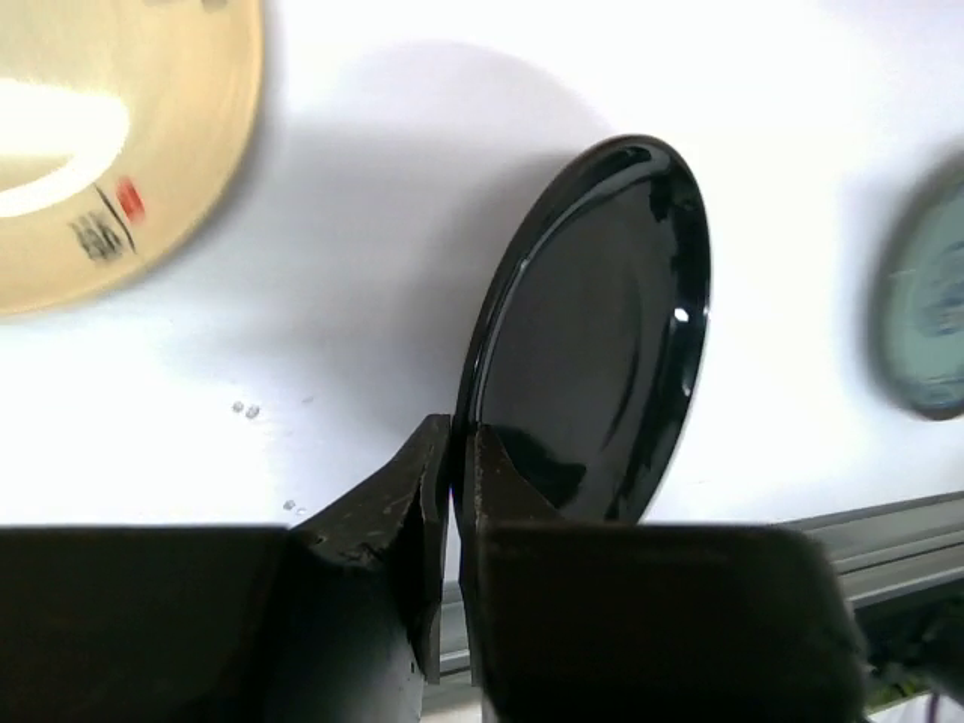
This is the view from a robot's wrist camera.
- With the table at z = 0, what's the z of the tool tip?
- 8.0 cm.
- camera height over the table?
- 21.0 cm.
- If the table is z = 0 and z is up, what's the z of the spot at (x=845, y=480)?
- 0.0 cm.
